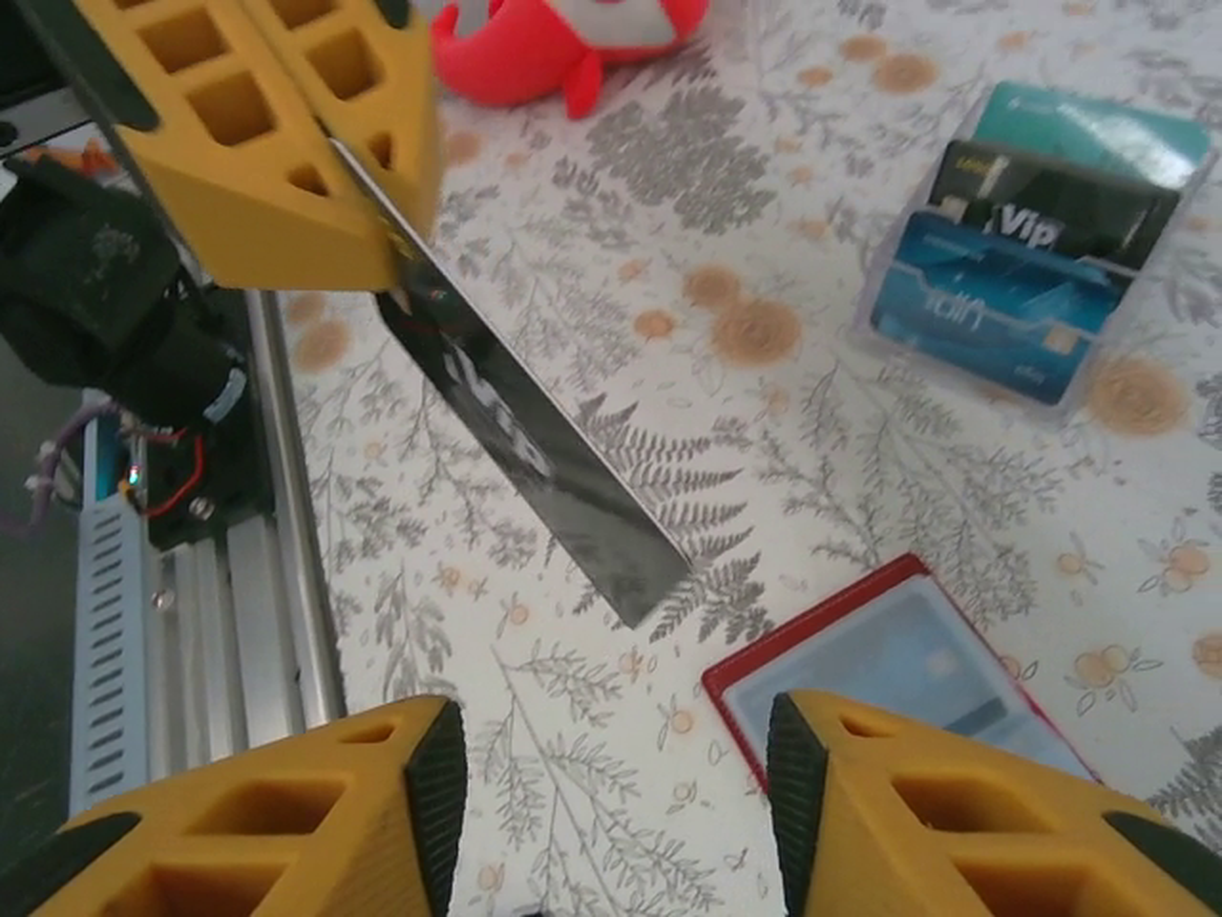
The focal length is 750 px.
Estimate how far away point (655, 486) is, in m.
0.364
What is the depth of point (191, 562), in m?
0.402
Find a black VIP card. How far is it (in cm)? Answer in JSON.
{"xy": [1041, 201], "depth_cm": 32.9}
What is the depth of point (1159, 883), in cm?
5.4
